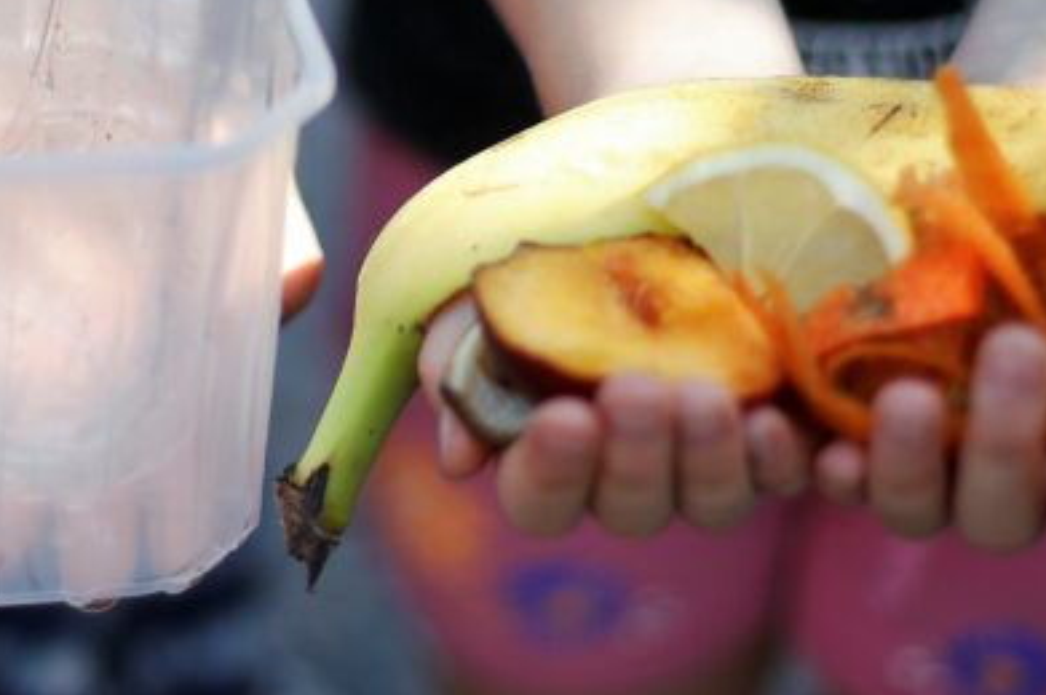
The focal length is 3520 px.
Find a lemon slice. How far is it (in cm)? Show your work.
Position in the image: (782, 217)
Opposite edges: (651, 185), (908, 249)
Size in the image = sqrt((908 - 651)**2 + (249 - 185)**2) = 265 px
Real size ~ 4.9 cm
Depth = focal length * real size / size in the image = 3520 * 4.9 / 265 = 65.1 cm
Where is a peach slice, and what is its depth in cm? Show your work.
Position in the image: (619, 316)
Opposite edges: (474, 300), (766, 338)
Size in the image = sqrt((766 - 474)**2 + (338 - 300)**2) = 294 px
Real size ~ 5.4 cm
Depth = focal length * real size / size in the image = 3520 * 5.4 / 294 = 64.7 cm
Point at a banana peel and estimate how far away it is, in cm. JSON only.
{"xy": [1023, 164], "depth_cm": 64.2}
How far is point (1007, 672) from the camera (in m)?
0.839
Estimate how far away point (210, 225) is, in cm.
62.7
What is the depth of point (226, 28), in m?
0.643
